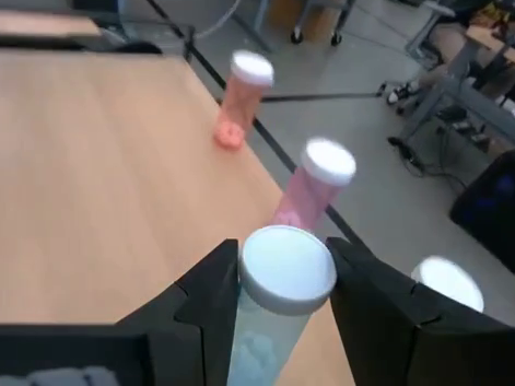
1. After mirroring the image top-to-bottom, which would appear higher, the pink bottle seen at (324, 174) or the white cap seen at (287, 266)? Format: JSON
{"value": "the white cap"}
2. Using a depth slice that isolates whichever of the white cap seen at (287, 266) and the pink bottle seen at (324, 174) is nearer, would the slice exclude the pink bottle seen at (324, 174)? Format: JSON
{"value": "yes"}
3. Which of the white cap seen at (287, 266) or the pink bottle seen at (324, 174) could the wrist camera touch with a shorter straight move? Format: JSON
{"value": "the white cap"}
